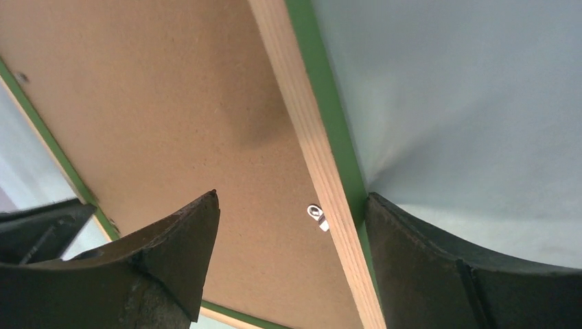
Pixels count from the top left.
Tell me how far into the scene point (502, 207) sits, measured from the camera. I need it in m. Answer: around 0.119 meters
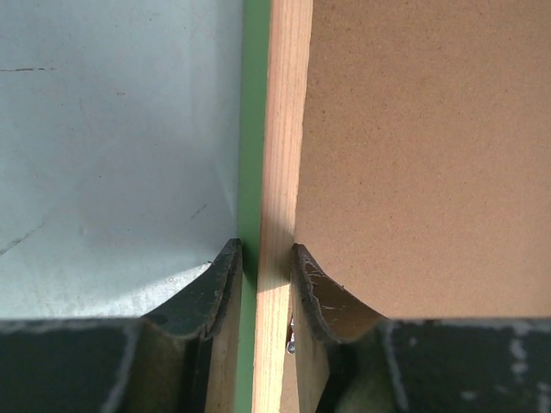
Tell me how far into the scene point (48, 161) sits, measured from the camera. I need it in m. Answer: around 0.110 meters
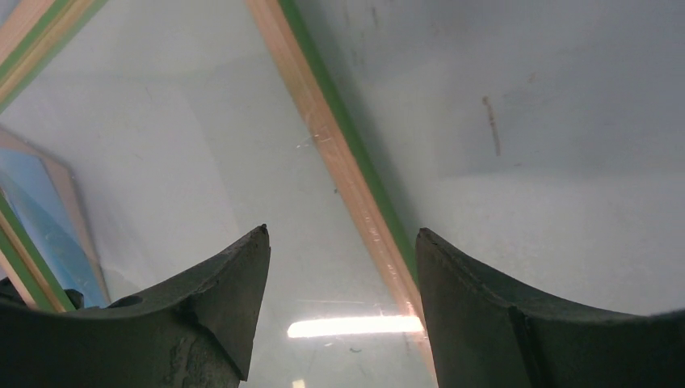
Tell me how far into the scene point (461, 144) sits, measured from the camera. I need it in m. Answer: around 0.155 meters
